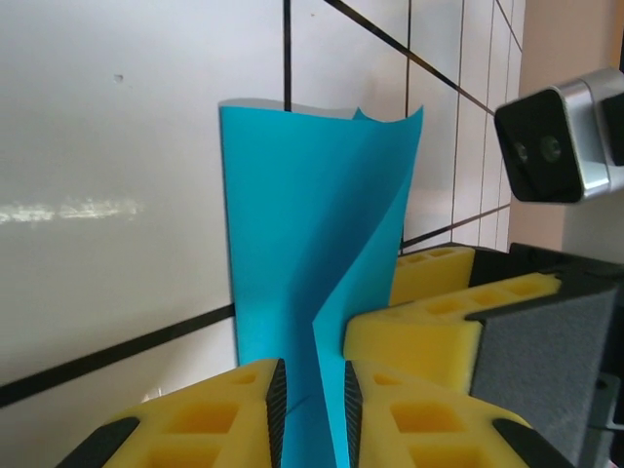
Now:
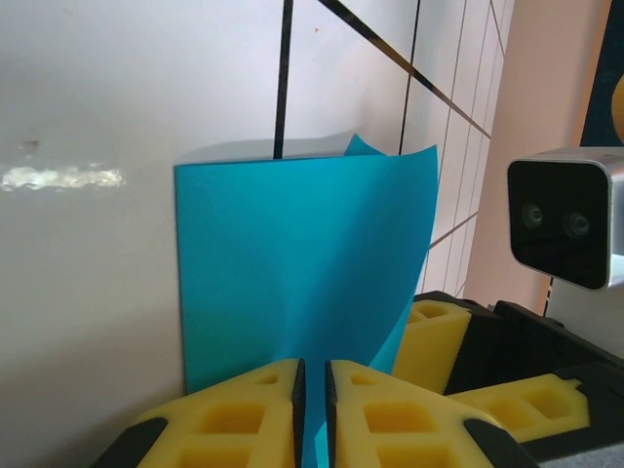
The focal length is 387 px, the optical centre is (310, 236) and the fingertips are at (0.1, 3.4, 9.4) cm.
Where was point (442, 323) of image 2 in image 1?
[447, 258]
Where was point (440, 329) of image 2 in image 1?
[446, 264]
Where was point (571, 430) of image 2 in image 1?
[538, 297]
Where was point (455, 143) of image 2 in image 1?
[471, 129]
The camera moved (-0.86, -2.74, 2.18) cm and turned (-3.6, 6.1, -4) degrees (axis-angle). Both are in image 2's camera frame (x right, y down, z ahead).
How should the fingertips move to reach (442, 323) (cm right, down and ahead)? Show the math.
Same point in image 1: (447, 258)
Lens distortion: small
With the camera's turn undone = (447, 258) rotated by (3.6, -6.1, 4) degrees = (401, 241)
Disparity in y = 241 − 323 = -82 px
Pixels from centre = 241 − 236 = 5 px
Depth = (focal length × move down − pixels from centre × move ahead) ÷ disparity = (387 × (-2.74) − 5 × 2.18) ÷ (-82) = (-1060.38 − 10.9) ÷ (-82) = -1071.28 ÷ (-82) = 13.1 cm
Right of the camera = (x − centre x) × depth ÷ focal length = (442 − 310) × 13.1 ÷ 387 = 4.5 cm
Down from the camera = (y − centre y) × depth ÷ focal length = (323 − 236) × 13.1 ÷ 387 = 2.9 cm
Offset = (right, down, depth) − fingertips = (4.5, 2.9, 13.1) − (0.1, 3.4, 9.4) = (4.4, -0.5, 3.7) cm
If I closed now, would that point be between the fingertips? no
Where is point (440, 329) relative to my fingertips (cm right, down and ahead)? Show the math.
Same point in image 1: (446, 264)
Lens distortion: small
With the camera's turn undone = (446, 264) rotated by (3.6, -6.1, 4) degrees = (400, 247)
Disparity in y = 247 − 329 = -82 px
Pixels from centre = 247 − 236 = 11 px
Depth = (focal length × move down − pixels from centre × move ahead) ÷ disparity = (387 × (-2.74) − 11 × 2.18) ÷ (-82) = (-1060.38 − 23.98) ÷ (-82) = -1084.36 ÷ (-82) = 13.2 cm
Right of the camera = (x − centre x) × depth ÷ focal length = (440 − 310) × 13.2 ÷ 387 = 4.4 cm
Down from the camera = (y − centre y) × depth ÷ focal length = (329 − 236) × 13.2 ÷ 387 = 3.2 cm
Offset = (right, down, depth) − fingertips = (4.4, 3.2, 13.2) − (0.1, 3.4, 9.4) = (4.3, -0.2, 3.8) cm
If I closed now, would that point be between the fingertips? no
